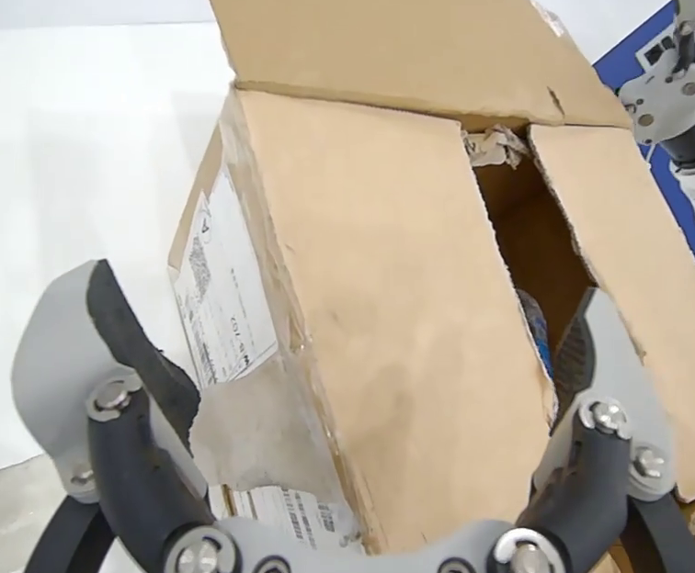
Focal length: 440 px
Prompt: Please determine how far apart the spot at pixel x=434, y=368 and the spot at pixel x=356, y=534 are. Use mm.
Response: approx. 57 millimetres

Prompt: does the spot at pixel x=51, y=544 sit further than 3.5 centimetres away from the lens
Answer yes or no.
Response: yes

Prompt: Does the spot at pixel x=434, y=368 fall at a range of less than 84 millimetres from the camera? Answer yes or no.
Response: no

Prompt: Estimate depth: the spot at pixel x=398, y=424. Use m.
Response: approx. 0.140 metres

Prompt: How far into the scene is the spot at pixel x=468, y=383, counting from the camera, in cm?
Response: approx. 15.8 centimetres

